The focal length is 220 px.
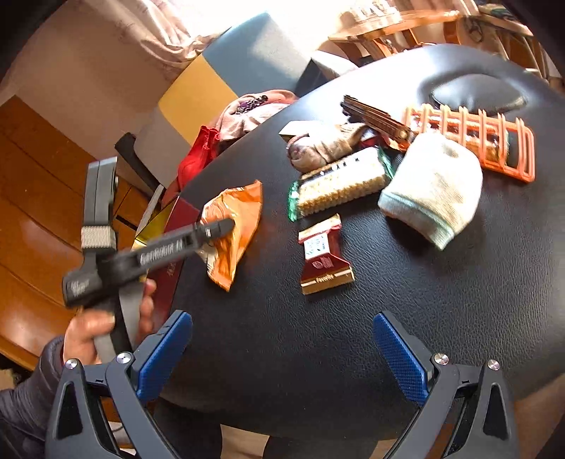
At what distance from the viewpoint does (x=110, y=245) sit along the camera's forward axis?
0.403 feet

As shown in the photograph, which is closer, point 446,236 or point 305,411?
point 446,236

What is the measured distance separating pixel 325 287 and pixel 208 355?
152 millimetres

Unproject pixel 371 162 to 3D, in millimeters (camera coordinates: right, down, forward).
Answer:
(77, -74, 167)

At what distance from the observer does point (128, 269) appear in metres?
0.121

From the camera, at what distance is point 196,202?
45.4 cm

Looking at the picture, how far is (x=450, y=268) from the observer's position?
0.358 feet

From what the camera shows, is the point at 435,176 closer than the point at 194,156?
Yes

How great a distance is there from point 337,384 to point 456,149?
171 millimetres

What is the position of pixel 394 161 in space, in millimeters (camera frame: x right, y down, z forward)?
(109, -82, 178)

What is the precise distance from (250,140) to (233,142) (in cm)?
22.8

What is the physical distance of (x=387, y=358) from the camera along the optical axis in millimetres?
89

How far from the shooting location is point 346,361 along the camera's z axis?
126mm

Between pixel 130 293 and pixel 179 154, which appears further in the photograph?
pixel 179 154

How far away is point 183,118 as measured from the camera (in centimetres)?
89.6

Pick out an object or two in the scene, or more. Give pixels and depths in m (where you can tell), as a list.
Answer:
- orange plastic rack (487, 141)
- cracker pack (340, 183): 0.179 m
- small red wafer pack (323, 256): 0.152 m
- pale sock (434, 190): 0.102 m
- dark brown bar pack (374, 116): 0.168 m
- rolled brown sock (317, 148): 0.203 m

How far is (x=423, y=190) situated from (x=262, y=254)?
0.167 meters

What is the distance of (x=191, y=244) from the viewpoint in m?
0.152
